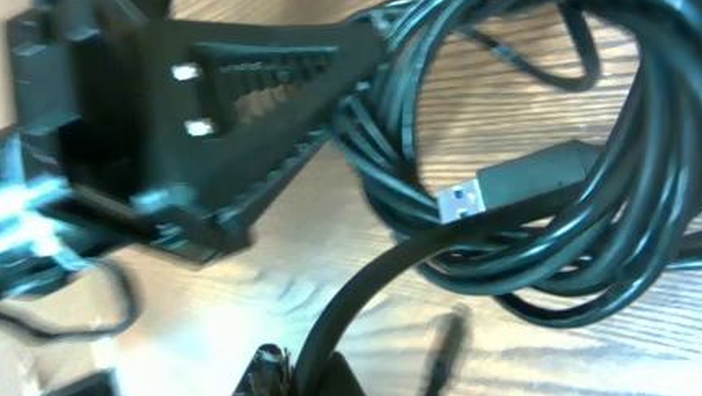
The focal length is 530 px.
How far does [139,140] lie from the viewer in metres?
0.155

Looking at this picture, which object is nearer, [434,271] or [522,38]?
[434,271]

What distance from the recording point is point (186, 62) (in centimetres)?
16.4

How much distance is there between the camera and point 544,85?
219mm

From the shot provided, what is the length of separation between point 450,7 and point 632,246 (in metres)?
0.086

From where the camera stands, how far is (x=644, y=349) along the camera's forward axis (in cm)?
21.8

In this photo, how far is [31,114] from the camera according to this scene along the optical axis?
13.4cm

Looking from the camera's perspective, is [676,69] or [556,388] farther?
[556,388]

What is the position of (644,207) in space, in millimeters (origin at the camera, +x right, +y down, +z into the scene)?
(74, 2, 138)

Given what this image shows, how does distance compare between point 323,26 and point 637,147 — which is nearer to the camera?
point 637,147

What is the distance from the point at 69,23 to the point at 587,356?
235 mm

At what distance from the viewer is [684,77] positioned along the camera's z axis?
13.2cm

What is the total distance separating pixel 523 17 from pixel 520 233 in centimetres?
10.9

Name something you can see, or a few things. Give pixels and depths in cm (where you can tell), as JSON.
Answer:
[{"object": "coil", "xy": [678, 103], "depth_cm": 13.4}, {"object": "USB plug", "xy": [474, 194]}, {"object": "thin jack plug", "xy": [437, 364], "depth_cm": 30.0}]

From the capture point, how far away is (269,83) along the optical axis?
17.6 centimetres

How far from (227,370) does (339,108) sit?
39.3 cm

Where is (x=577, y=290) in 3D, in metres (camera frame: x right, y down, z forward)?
(0.064, 0.026, 0.156)

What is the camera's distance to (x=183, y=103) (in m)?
0.158
